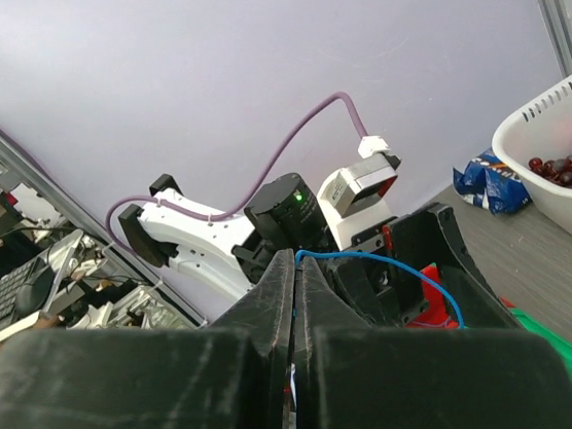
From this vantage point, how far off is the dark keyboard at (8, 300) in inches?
Around 30.0 in.
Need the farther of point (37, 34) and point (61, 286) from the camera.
Point (61, 286).
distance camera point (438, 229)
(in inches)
Around 12.4 in.
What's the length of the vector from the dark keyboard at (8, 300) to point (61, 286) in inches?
Around 4.5 in.
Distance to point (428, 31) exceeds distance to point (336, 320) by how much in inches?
Around 27.5 in.
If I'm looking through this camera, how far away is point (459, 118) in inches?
Around 34.0 in.
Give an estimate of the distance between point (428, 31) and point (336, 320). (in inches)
Around 33.2 in.
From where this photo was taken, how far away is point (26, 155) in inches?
Around 29.6 in.
